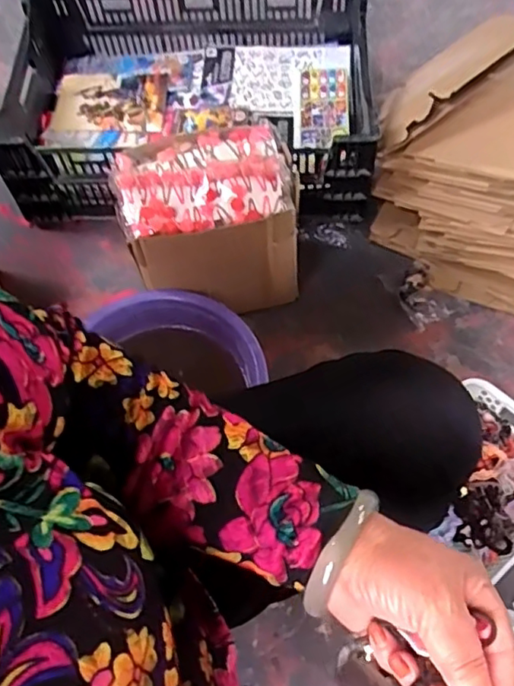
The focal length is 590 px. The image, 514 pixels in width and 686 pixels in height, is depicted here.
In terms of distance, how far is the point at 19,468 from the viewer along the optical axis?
0.729 feet

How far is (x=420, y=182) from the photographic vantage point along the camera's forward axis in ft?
3.03

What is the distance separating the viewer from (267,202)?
798 mm

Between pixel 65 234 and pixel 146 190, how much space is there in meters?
0.37

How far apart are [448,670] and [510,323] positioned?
30.40 inches

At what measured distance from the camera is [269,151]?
83.0 cm

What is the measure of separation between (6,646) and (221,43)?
3.840 feet

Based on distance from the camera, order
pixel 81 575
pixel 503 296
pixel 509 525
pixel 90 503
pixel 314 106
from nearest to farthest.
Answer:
pixel 81 575, pixel 90 503, pixel 509 525, pixel 503 296, pixel 314 106

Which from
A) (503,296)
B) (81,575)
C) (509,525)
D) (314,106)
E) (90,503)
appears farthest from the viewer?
(314,106)

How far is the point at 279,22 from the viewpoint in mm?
1127

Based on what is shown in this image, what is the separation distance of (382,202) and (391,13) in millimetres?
530

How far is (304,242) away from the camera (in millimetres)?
1026

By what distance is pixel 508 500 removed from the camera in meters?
0.74

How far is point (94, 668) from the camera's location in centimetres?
22.4

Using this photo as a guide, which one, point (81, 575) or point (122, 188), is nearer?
point (81, 575)

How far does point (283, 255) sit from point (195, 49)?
0.56m

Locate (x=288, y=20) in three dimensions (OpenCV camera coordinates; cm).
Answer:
(5.9, -58.3, 112.3)

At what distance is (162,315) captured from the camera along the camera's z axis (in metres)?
0.89

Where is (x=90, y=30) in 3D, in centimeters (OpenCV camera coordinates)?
(-30.7, -57.6, 115.7)

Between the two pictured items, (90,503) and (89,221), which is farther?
(89,221)

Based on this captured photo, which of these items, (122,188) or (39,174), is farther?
(39,174)

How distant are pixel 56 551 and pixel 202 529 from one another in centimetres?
10.3

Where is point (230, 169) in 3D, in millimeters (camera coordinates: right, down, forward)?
(-35, -226, 799)
